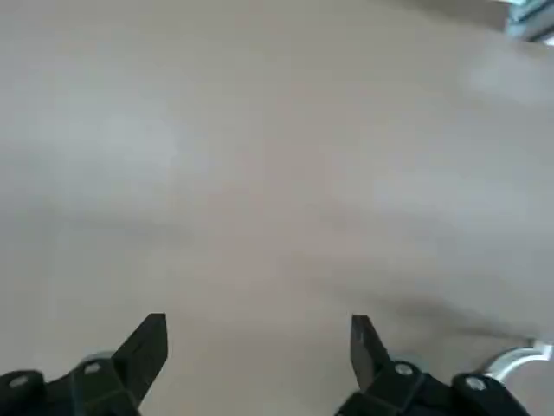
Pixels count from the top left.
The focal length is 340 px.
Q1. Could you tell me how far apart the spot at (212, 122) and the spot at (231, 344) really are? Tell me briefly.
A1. I get 30.5 cm.

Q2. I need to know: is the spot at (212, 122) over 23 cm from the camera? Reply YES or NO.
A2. YES.

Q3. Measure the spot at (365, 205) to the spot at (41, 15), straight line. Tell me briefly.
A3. Just about 49.6 cm.

